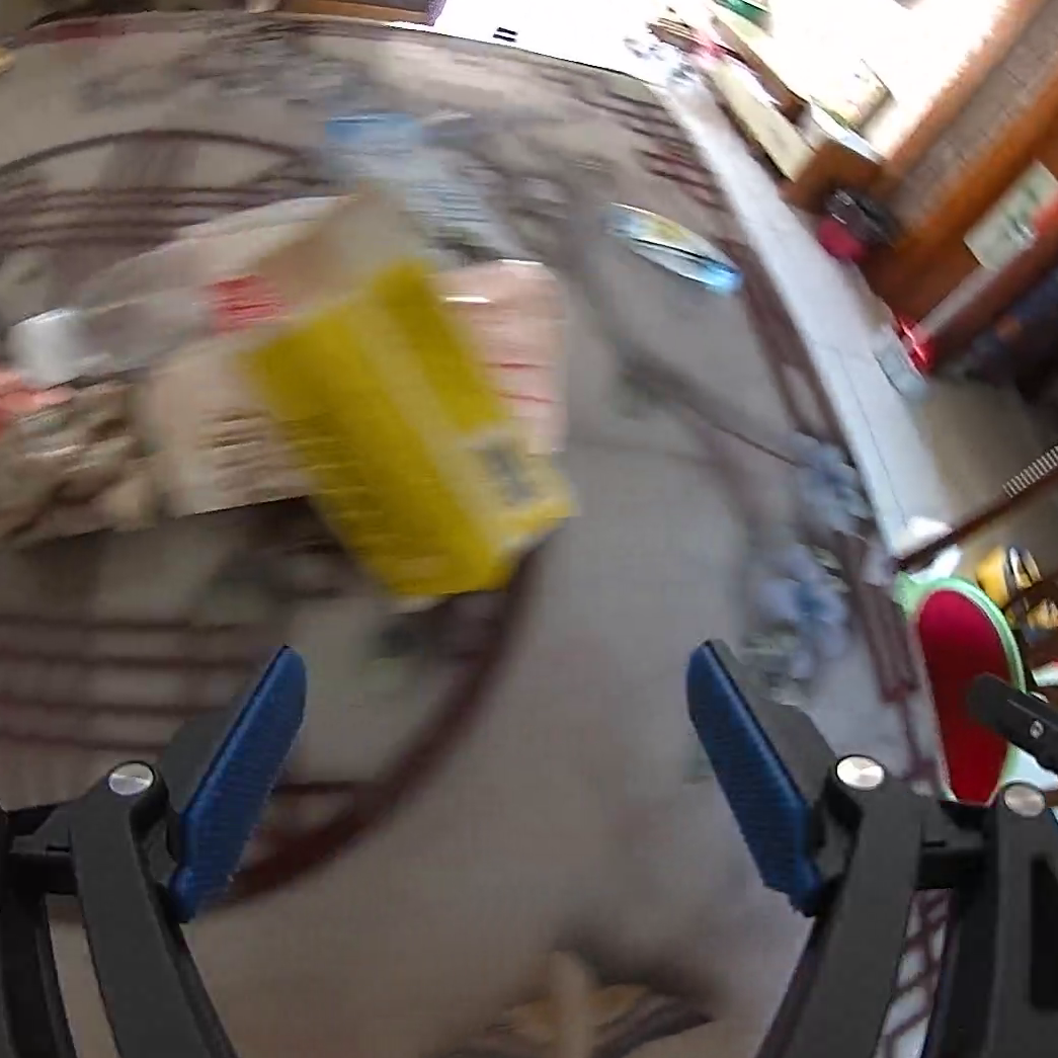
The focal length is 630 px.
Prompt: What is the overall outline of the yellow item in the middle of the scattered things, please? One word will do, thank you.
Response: Rectangular

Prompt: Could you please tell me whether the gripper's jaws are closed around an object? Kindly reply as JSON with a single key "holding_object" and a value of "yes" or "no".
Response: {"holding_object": "no"}

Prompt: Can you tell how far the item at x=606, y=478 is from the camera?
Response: Roughly 11.6 in.

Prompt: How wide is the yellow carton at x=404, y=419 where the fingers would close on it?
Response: It measures about 2.8 in.

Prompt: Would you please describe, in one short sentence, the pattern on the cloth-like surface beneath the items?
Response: It has dark reddish-brown lines and curves with bluish-purple flowers on a greyish-beige background.

